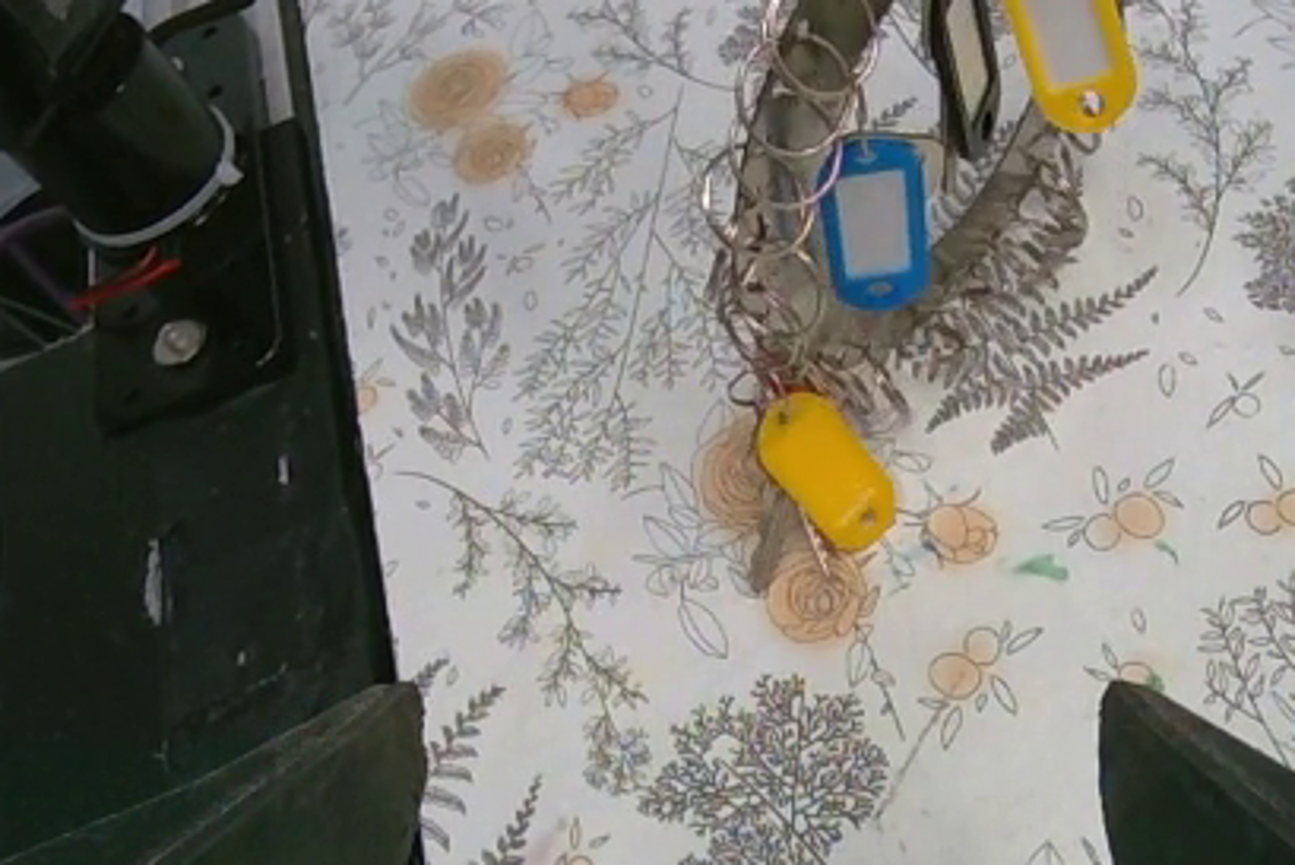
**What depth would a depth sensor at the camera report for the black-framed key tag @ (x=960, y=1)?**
248 millimeters

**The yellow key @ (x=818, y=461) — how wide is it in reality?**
20 millimeters

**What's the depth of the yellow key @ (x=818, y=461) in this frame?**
292 millimeters

